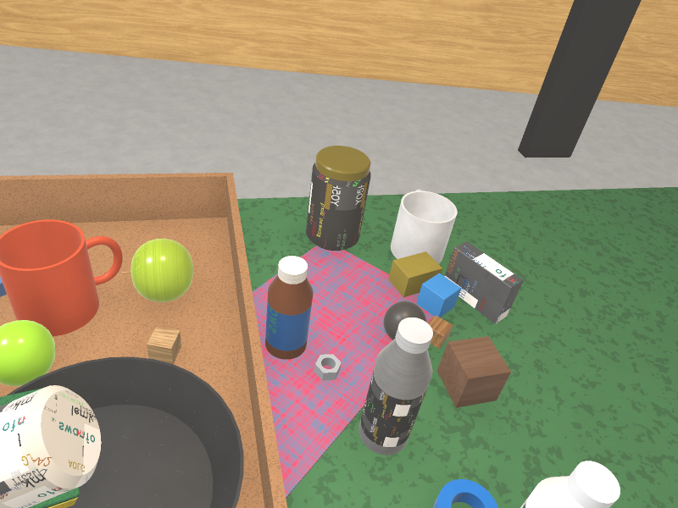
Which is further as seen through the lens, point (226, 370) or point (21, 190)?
point (21, 190)

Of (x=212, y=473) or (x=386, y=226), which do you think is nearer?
(x=212, y=473)

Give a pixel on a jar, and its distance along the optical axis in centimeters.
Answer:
(337, 197), 69.9 centimeters

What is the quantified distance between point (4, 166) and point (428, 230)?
1.930 metres

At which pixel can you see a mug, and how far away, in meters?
(421, 231), 0.720 meters

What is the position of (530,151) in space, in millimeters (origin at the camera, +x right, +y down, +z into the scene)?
(950, -512, 2601)

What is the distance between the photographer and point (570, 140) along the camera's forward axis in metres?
2.617

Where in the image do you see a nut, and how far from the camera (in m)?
[325, 372], 0.574 m

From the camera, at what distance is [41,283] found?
21.00 inches

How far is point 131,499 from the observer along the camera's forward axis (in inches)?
17.84

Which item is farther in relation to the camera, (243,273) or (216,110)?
(216,110)

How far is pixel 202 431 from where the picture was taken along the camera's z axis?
1.650 ft

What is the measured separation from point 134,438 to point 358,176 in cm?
40.3

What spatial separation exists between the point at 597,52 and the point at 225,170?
1.722 meters

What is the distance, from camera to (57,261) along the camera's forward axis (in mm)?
618

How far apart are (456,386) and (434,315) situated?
126mm

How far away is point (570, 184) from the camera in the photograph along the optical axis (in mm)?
2460

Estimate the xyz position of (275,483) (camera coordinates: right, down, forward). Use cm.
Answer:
(-5.0, 18.0, 41.0)

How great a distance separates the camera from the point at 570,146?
2642 millimetres

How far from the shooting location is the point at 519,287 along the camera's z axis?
666 mm
